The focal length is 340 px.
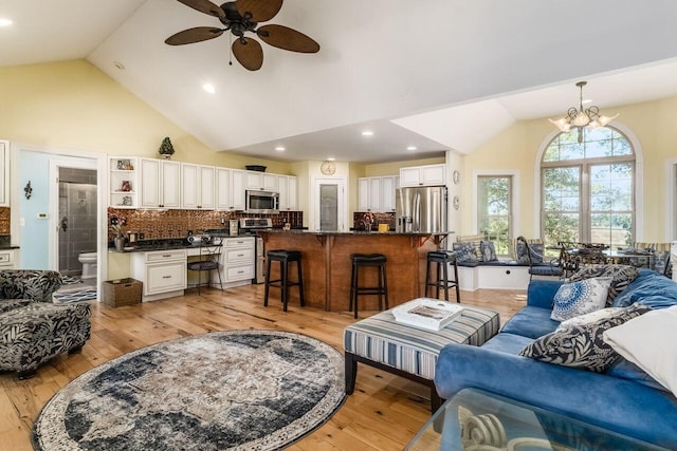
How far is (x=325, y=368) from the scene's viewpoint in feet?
9.25

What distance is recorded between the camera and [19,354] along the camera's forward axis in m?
2.61

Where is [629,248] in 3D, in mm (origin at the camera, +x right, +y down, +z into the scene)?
(4468, 357, 5281)

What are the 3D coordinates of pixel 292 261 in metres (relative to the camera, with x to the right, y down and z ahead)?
(-0.64, 0.50, 4.80)

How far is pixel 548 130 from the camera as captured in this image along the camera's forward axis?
21.3 feet

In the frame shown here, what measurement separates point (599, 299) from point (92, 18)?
553cm

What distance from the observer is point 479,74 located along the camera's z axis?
3326mm

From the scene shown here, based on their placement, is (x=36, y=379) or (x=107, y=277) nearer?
(x=36, y=379)

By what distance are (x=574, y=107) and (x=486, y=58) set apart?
3.82 m

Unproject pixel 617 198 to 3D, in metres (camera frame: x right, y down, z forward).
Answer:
(4.90, -0.48, 6.06)

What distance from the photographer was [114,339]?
350 centimetres

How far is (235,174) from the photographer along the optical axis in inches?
255

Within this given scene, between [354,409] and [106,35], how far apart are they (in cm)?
515

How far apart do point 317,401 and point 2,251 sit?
4.28 meters

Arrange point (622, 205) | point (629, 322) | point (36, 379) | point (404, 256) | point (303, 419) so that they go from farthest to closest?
1. point (622, 205)
2. point (404, 256)
3. point (36, 379)
4. point (303, 419)
5. point (629, 322)

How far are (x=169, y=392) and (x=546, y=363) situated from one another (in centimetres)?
235

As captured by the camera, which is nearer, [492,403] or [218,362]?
[492,403]

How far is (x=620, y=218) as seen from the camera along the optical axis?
605cm

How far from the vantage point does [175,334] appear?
365 centimetres

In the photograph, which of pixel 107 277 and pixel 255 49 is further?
pixel 107 277

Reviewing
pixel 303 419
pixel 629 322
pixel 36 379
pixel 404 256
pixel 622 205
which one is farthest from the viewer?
pixel 622 205

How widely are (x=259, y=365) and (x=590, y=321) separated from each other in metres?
2.32

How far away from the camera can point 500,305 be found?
16.2ft
